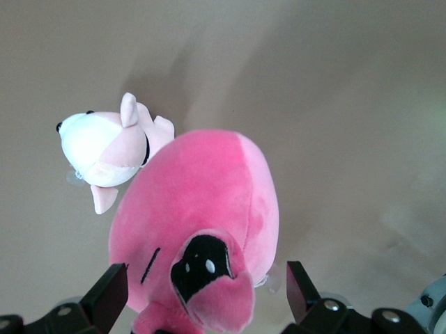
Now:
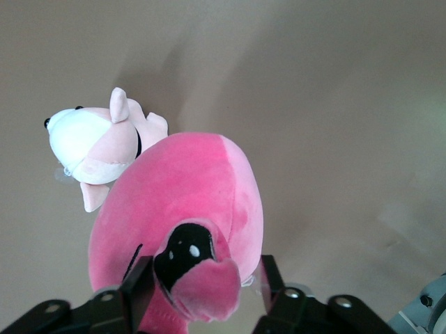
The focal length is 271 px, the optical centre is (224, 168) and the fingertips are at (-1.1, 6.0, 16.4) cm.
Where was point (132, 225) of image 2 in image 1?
[150, 229]
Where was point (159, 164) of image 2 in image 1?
[177, 167]
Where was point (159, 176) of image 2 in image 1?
[177, 180]
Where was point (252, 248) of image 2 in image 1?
[267, 251]
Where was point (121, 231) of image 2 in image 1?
[140, 233]
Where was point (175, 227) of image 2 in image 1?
[192, 237]
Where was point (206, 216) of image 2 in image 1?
[222, 224]
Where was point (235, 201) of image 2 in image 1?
[251, 207]
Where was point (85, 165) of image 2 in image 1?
[96, 169]
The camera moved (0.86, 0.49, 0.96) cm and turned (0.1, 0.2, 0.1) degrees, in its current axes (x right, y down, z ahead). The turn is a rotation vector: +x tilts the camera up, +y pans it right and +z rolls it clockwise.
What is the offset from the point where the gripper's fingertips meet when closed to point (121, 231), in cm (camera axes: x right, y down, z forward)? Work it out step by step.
Same point in image 1: (140, 233)
Lens distortion: small
Corrected for the turn = (140, 233) rotated by (-0.1, -0.2, -0.1) degrees = (139, 234)
Parallax in x = 139 − 121 = 18 px
Pixels from centre = 139 − 224 = -85 px
Depth = (focal length × move right − pixels from centre × move ahead) ÷ parallax = (271 × 0.86 − (-85) × 0.96) ÷ 18 = (233.06 − (-81.6)) ÷ 18 = 314.66 ÷ 18 = 17.5 cm
Right of the camera = (x − centre x) × depth ÷ focal length = (121 − 224) × 17.5 ÷ 271 = -6.7 cm
Down from the camera = (y − centre y) × depth ÷ focal length = (231 − 168) × 17.5 ÷ 271 = 4.1 cm
Offset = (right, down, depth) − fingertips = (-6.7, 4.1, 17.5) − (-1.1, 6.0, 16.4) = (-5.6, -1.9, 1.1) cm
If I closed now, would that point be between the fingertips? no
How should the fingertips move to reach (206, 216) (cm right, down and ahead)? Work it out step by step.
Same point in image 1: (222, 224)
Lens distortion: small
Corrected for the turn = (222, 224) rotated by (-0.1, -0.2, -0.1) degrees = (221, 224)
Parallax in x = 221 − 206 = 15 px
Pixels from centre = 221 − 224 = -3 px
Depth = (focal length × move right − pixels from centre × move ahead) ÷ parallax = (271 × 0.86 − (-3) × 0.96) ÷ 15 = (233.06 − (-2.88)) ÷ 15 = 235.94 ÷ 15 = 15.7 cm
Right of the camera = (x − centre x) × depth ÷ focal length = (206 − 224) × 15.7 ÷ 271 = -1.0 cm
Down from the camera = (y − centre y) × depth ÷ focal length = (216 − 168) × 15.7 ÷ 271 = 2.8 cm
Offset = (right, down, depth) − fingertips = (-1.0, 2.8, 15.7) − (-1.1, 6.0, 16.4) = (0.1, -3.2, -0.7) cm
If I closed now, would that point be between the fingertips? no
